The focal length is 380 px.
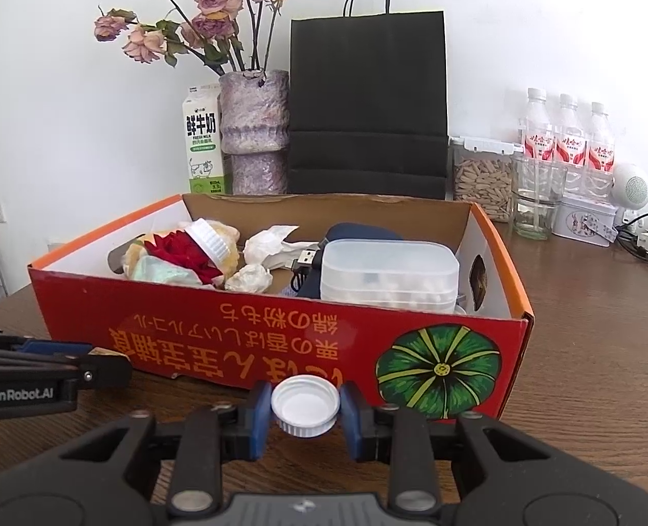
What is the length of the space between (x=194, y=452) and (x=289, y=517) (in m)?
0.028

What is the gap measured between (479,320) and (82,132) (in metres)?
1.095

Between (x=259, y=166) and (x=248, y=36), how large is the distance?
24.6 centimetres

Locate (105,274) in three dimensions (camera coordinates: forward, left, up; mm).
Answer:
(294, 191, -6)

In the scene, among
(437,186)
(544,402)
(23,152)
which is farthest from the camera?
(23,152)

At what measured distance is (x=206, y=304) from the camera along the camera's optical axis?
0.595ft

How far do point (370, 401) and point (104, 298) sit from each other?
16.5cm

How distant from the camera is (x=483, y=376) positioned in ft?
0.527

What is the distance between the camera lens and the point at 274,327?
0.581 ft

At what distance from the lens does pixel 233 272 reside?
13.03 inches

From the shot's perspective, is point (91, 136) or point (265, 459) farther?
point (91, 136)

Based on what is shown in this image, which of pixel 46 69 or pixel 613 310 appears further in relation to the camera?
pixel 46 69

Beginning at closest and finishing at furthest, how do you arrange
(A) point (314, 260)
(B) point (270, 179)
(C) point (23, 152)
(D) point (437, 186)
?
(A) point (314, 260) → (D) point (437, 186) → (B) point (270, 179) → (C) point (23, 152)

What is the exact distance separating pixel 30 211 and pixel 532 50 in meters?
1.509

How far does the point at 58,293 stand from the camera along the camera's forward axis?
8.44 inches

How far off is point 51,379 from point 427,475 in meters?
0.135

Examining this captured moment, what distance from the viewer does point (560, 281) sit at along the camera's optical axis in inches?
13.85

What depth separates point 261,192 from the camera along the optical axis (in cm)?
65.4

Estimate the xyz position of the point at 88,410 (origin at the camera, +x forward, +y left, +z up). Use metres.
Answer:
(0.188, 0.145, -0.088)

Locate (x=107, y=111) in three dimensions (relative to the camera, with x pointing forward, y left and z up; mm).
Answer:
(814, 550, 408)

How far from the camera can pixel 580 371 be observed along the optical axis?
0.703 feet

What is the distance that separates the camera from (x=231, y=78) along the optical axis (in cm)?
57.7

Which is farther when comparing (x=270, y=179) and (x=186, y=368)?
(x=270, y=179)
